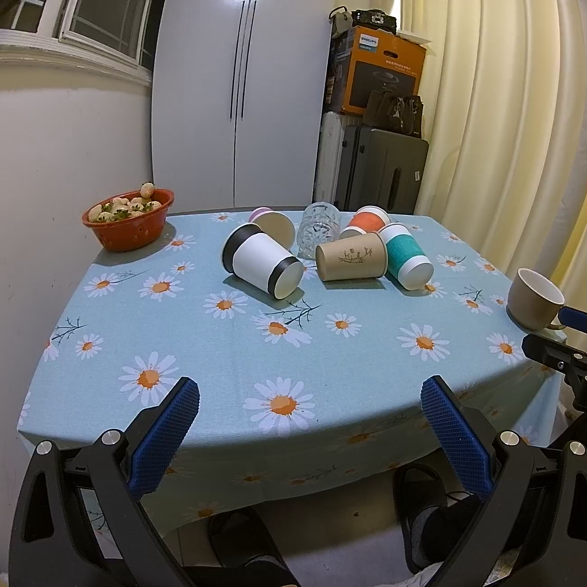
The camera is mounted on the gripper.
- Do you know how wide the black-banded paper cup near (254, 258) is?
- 6.2 centimeters
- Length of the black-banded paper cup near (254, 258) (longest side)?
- 10.9 centimeters
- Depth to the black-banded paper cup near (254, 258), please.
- 33.1 centimeters
